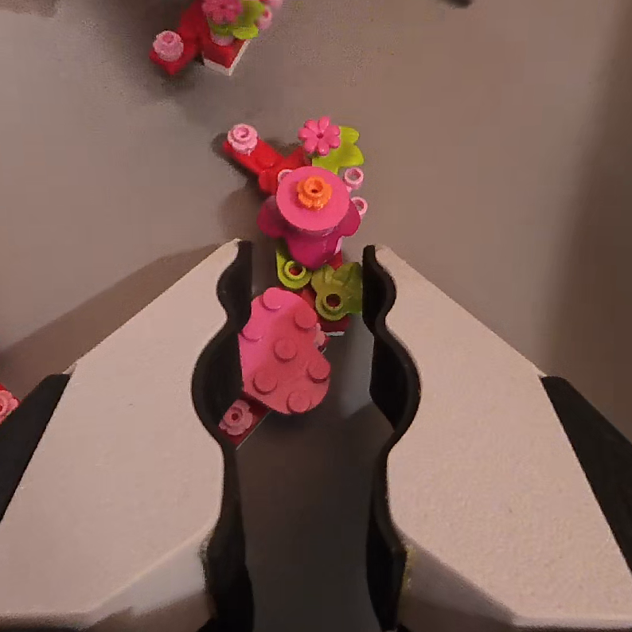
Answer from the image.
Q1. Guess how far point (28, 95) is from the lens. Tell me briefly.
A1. Roughly 0.170 metres.

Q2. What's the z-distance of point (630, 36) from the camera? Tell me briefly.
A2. Close to 0.200 metres.

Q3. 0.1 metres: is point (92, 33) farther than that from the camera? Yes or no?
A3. yes

